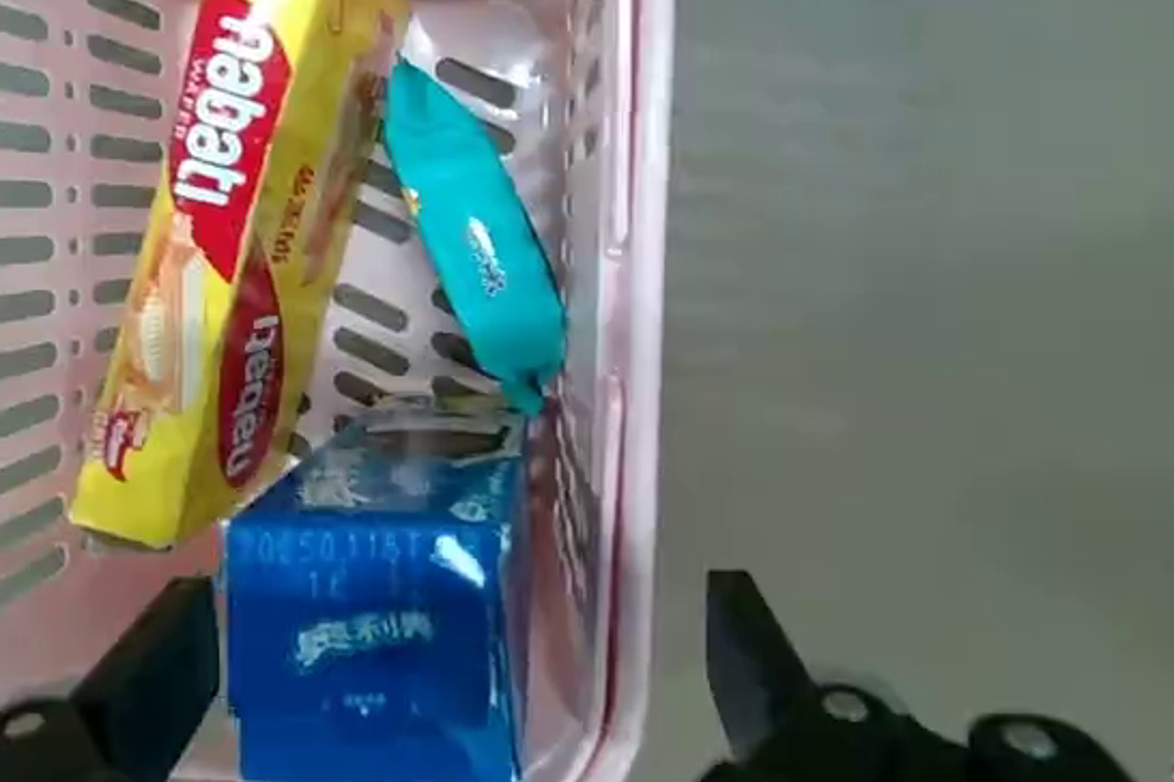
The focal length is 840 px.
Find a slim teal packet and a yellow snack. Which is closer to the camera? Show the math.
Slim teal packet: at (456, 185), depth: about 29.0 cm
Yellow snack: at (299, 20), depth: about 24.3 cm
Comparison: 24.3 < 29.0
Closer: yellow snack
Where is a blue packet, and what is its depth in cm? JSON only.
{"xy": [379, 563], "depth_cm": 16.9}
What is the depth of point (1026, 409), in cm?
33.3
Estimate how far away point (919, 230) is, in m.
0.329
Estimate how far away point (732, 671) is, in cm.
11.8
